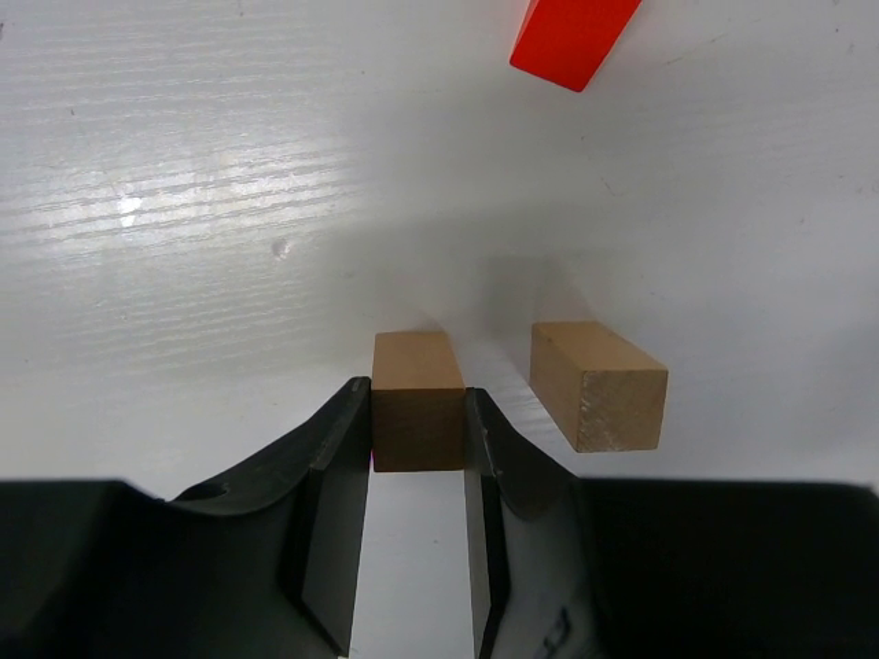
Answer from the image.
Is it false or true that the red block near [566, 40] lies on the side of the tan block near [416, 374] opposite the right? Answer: false
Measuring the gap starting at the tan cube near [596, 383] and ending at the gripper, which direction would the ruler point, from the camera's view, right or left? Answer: left
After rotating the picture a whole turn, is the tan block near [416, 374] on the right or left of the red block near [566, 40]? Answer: left
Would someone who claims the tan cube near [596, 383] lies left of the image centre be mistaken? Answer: yes
